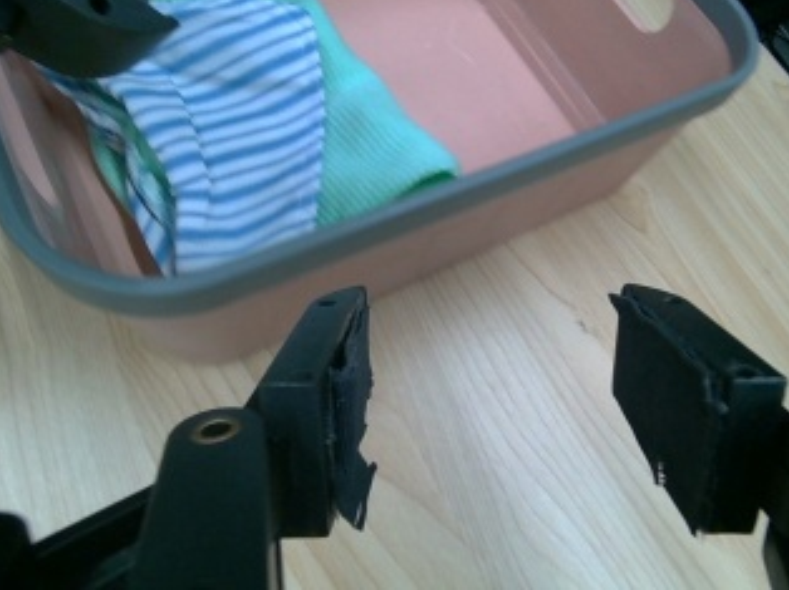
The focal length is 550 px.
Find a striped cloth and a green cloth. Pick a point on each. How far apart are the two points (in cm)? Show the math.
Striped cloth: at (212, 109), depth ≈ 22.3 cm
Green cloth: at (385, 159), depth ≈ 22.2 cm
Gap across the image ≈ 7.4 cm
Depth gap = 22.3 - 22.2 = 0.1 cm
Total distance = √(gap across the image² + depth gap²) = √(7.4² + 0.1²) = 7.4 cm
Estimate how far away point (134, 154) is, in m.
0.206
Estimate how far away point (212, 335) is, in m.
0.174
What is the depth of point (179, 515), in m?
0.053
